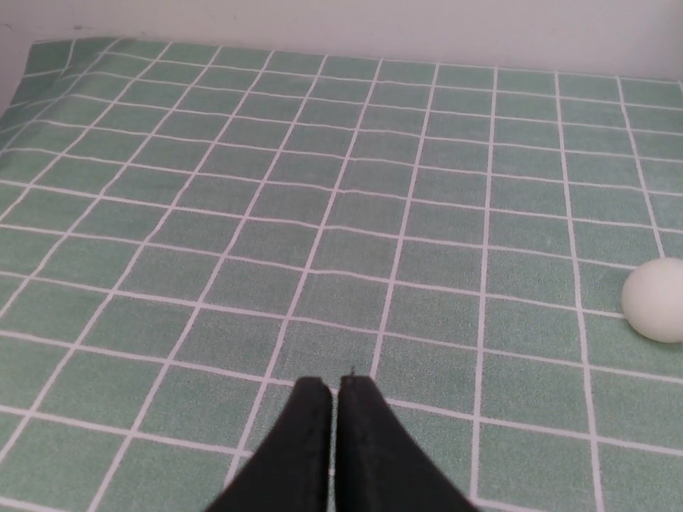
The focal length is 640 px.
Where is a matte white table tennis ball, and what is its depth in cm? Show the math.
Pixel: (667, 290)
Endpoints: (669, 257), (669, 342)
Size in pixels = 342 - 257 = 85 px
Real size ~ 3.8 cm
Distance from the camera = focal length * real size / size in pixels = 640 * 3.8 / 85 = 28.6 cm
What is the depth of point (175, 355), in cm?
29.2
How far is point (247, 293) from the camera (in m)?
0.320
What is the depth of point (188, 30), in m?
0.534
